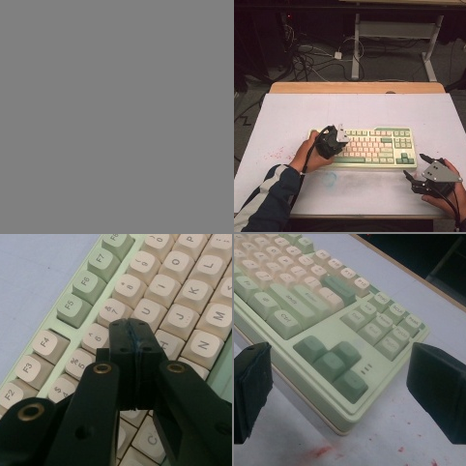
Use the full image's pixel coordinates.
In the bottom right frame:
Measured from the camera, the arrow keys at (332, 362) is 143 millimetres away.
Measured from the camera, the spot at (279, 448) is 120 millimetres away.
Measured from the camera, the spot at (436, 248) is 1503 millimetres away.
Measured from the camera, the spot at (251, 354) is 82 millimetres away.
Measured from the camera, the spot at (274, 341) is 145 millimetres away.
